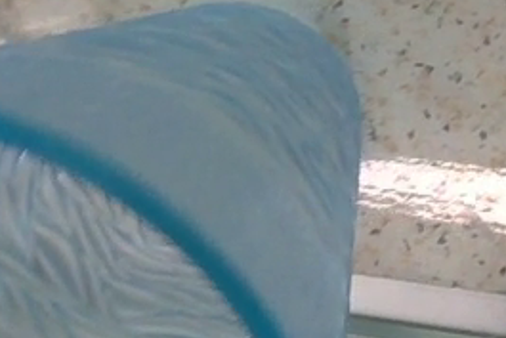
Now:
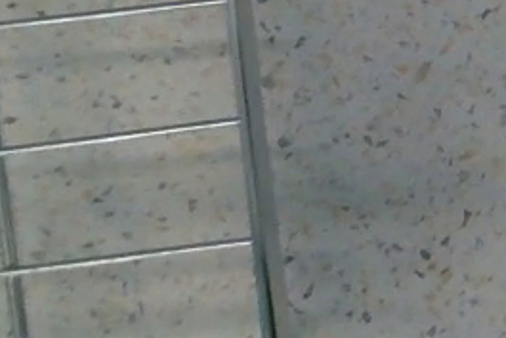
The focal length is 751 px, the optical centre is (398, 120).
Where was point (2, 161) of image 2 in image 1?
out of view
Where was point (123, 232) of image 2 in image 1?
out of view
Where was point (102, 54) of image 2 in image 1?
out of view
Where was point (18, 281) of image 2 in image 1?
out of view
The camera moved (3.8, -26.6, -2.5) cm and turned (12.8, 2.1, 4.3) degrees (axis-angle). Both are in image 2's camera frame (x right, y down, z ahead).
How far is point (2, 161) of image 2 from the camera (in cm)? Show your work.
In image 1: out of view, so can't triangulate
Depth by eye ≈ 21.0 cm
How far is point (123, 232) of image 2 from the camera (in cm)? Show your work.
In image 1: out of view, so can't triangulate
Depth by eye ≈ 21.1 cm
